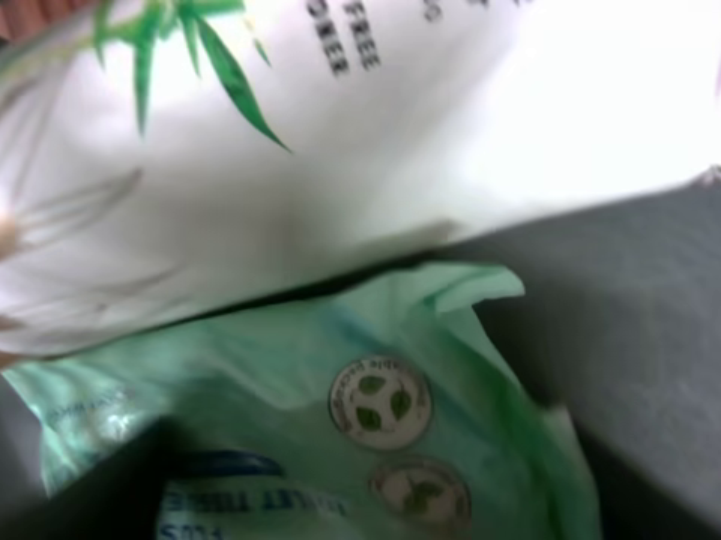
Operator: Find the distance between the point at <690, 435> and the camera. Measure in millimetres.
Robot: 94 mm.
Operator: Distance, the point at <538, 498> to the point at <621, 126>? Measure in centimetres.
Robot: 5.9 cm.
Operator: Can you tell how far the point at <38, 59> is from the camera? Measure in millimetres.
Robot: 63 mm.
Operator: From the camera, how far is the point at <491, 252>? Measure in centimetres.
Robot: 9.5 cm.
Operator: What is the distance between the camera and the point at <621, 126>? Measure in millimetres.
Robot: 69 mm.
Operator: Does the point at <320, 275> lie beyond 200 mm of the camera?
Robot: No.
